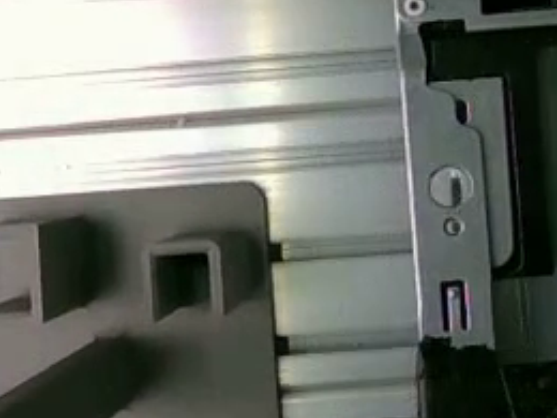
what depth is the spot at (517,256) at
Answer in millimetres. 190
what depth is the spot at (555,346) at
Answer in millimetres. 201
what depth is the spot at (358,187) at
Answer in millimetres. 365
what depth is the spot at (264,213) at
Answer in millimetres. 369
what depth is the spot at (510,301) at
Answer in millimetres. 201
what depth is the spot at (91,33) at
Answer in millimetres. 382
